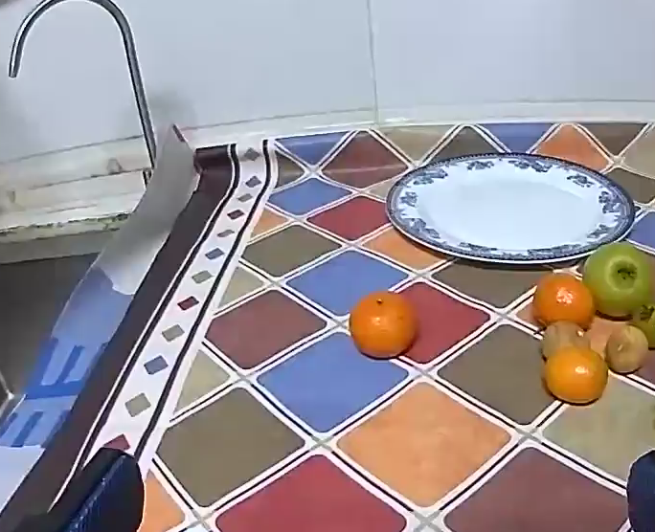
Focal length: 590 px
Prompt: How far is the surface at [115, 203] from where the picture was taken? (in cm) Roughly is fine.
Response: Approx. 66 cm.

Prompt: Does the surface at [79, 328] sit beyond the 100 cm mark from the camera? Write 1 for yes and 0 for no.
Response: 0

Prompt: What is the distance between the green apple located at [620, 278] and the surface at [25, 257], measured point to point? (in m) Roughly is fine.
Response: Approx. 0.59 m.

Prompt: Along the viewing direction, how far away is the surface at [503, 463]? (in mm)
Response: Approx. 276 mm.

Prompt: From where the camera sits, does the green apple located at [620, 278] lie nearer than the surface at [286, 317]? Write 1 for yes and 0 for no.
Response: 1

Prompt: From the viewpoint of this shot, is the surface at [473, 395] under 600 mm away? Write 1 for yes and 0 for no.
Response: 1

